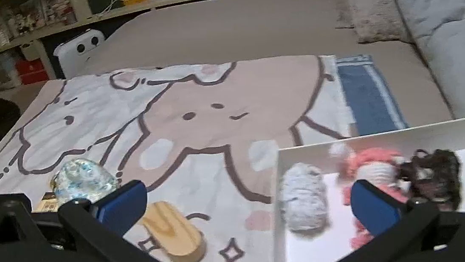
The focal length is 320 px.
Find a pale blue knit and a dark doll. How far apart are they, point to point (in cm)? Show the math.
Pale blue knit: pixel (304, 203), depth ≈ 30.7 cm
Dark doll: pixel (436, 177), depth ≈ 26.6 cm
Difference across the image ≈ 13.1 cm
Depth difference = 30.7 − 26.6 = 4.1 cm
Total distance = √(difference across the image² + depth difference²) = √(13.1² + 4.1²) = 13.7 cm
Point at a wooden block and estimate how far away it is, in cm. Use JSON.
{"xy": [175, 228], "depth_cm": 32.8}
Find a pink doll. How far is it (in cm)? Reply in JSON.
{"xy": [370, 171], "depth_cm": 31.1}
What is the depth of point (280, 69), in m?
0.589
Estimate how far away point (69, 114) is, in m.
0.593
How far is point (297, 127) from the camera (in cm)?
45.7
